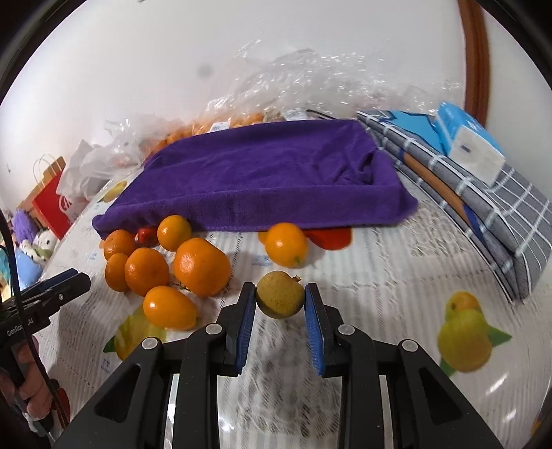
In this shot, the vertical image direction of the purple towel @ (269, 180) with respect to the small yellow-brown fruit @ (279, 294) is up.
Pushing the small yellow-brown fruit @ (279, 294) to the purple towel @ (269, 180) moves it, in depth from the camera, farther
